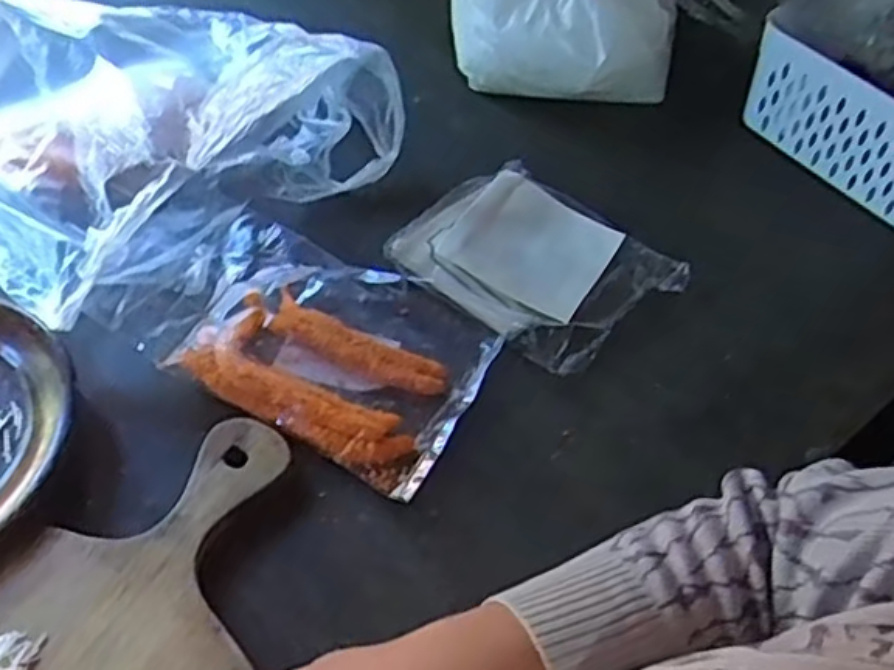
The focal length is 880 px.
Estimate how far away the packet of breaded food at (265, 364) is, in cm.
54.7
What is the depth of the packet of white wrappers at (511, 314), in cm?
59.6
